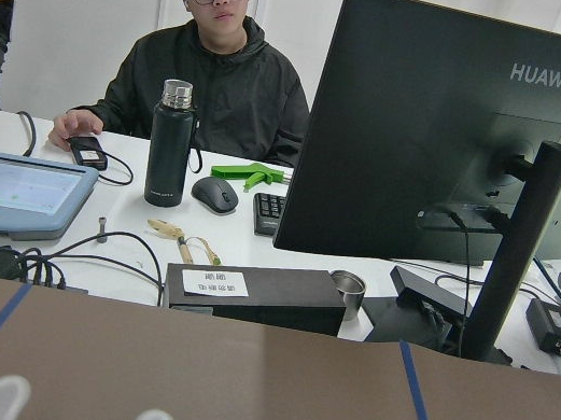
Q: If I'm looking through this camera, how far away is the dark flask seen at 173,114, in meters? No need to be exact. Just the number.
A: 0.85
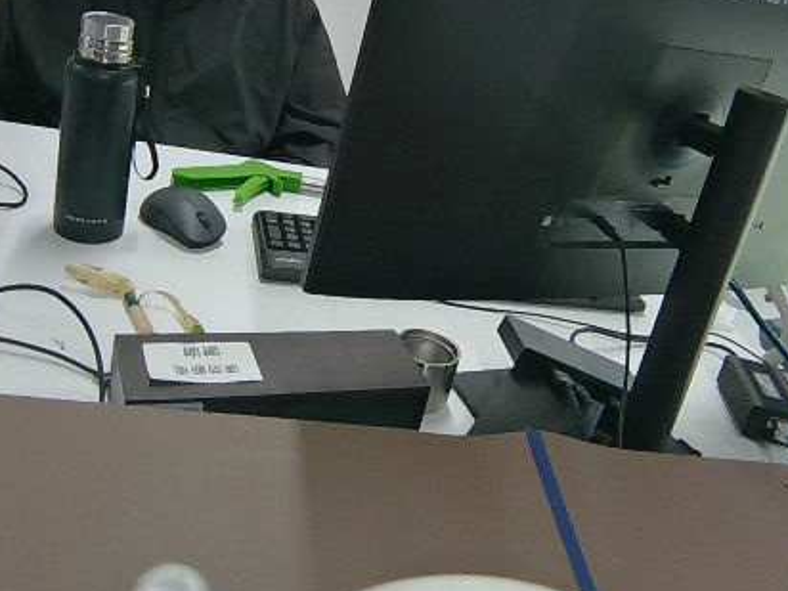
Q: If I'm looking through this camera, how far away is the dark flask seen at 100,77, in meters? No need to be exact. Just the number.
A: 0.83
